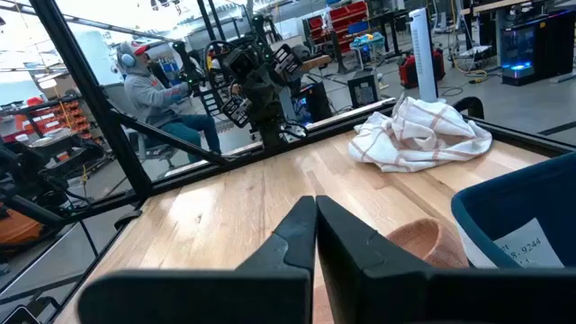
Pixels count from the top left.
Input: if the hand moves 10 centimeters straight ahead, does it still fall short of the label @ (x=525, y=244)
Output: No.
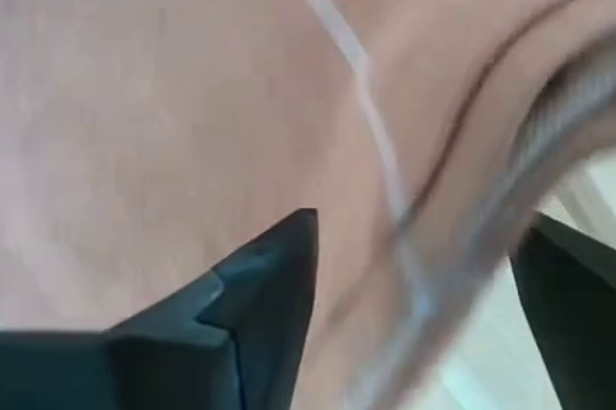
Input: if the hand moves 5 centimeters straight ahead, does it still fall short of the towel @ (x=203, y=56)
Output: Yes.
